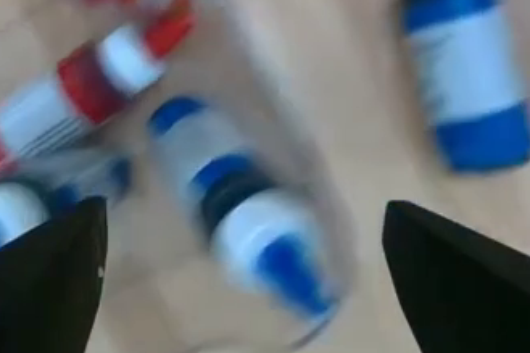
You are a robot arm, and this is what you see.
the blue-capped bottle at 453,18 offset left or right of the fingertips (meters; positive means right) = +0.081
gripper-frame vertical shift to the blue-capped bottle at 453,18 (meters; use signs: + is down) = -0.028
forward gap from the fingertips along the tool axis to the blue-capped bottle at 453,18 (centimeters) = 9.6
